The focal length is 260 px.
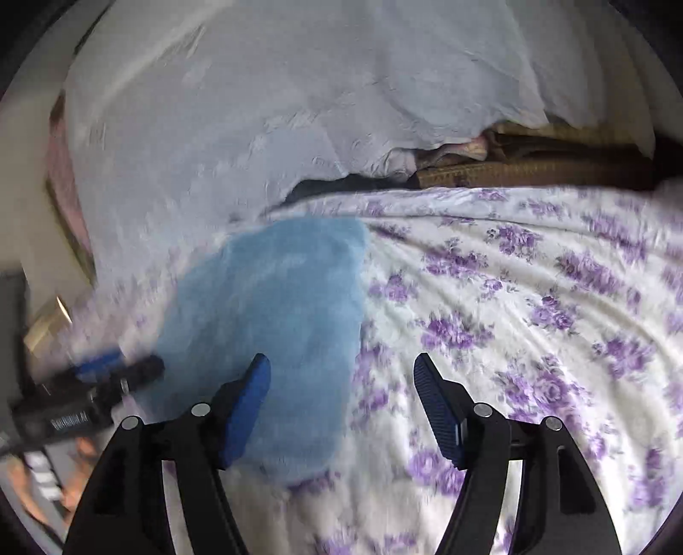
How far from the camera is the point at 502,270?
0.226 meters

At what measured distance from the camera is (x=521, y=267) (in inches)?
8.49

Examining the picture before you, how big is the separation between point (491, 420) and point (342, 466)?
0.339 ft

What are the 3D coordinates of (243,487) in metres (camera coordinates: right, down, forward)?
(-0.065, 0.128, 0.126)

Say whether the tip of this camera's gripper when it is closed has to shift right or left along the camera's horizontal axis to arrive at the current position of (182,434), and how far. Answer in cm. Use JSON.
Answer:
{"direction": "left", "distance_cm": 4.9}

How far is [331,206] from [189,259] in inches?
12.60

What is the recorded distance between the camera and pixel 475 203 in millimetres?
286

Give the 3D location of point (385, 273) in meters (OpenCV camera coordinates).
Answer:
(0.046, -0.018, 0.281)

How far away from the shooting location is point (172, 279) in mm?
456

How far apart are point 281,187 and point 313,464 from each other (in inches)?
23.20

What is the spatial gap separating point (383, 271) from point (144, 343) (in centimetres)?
35.7

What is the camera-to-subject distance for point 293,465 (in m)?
0.134

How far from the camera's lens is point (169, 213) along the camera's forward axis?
2.110 feet

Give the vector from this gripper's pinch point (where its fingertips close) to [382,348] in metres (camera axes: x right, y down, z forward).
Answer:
(0.030, 0.010, 0.074)

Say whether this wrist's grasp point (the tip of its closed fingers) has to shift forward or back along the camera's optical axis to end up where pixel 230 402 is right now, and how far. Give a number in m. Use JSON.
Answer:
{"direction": "back", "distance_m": 0.050}

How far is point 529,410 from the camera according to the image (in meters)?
0.124

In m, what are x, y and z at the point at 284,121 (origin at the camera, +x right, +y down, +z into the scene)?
(-0.131, -0.375, 0.488)

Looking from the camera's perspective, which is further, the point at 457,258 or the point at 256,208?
the point at 256,208

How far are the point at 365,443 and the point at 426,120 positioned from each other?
518 millimetres

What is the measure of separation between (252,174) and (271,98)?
19.6 centimetres

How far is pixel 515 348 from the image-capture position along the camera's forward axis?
166mm

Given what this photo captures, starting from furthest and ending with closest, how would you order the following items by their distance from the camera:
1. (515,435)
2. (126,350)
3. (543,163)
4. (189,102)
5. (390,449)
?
(189,102)
(543,163)
(126,350)
(390,449)
(515,435)

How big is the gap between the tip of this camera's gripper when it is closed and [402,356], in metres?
0.079

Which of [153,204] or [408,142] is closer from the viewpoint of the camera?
[408,142]

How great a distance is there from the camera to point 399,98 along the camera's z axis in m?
0.401

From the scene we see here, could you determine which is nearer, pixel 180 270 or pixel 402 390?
pixel 402 390

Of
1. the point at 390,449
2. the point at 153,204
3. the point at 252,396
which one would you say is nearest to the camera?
the point at 252,396
